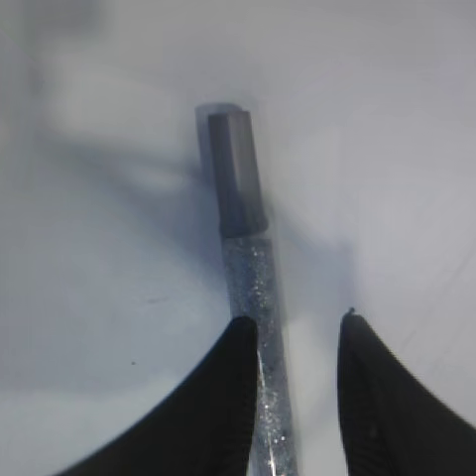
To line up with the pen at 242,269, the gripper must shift left.
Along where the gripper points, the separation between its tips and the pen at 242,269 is 2.2 centimetres.
